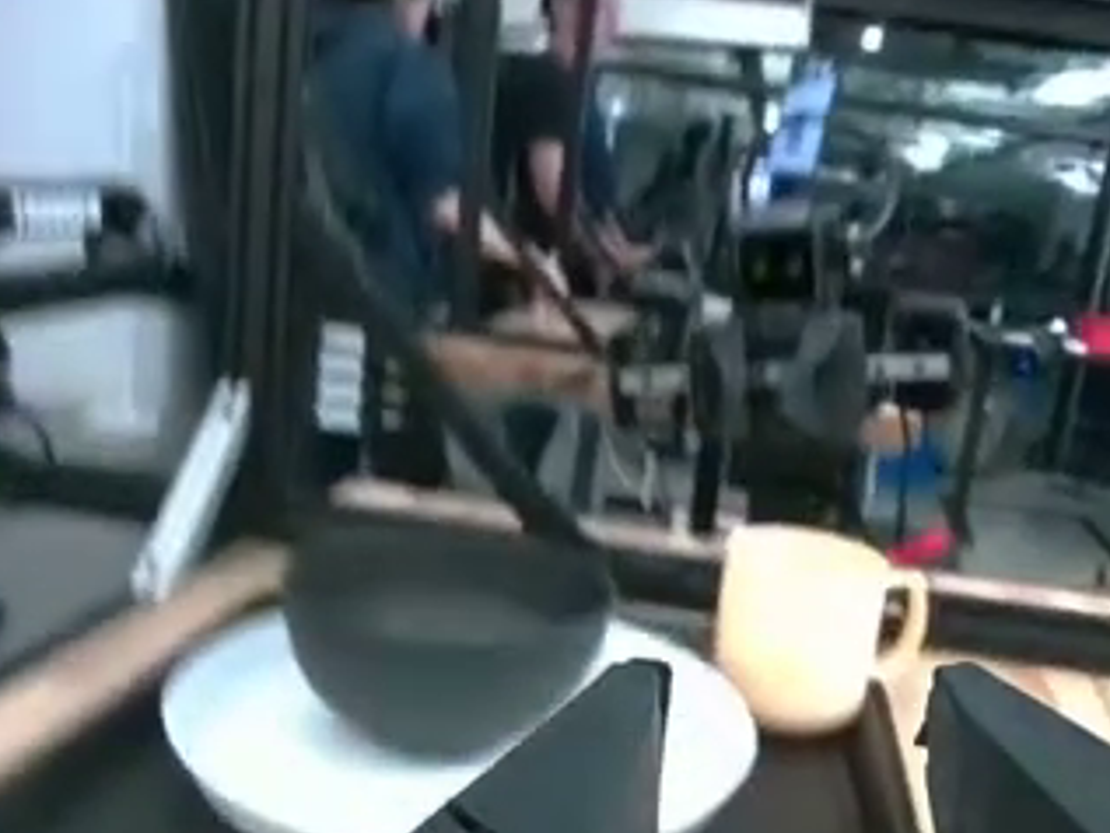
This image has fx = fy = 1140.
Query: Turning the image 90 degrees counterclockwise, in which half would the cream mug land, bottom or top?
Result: Top.
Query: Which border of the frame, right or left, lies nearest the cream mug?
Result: Right.
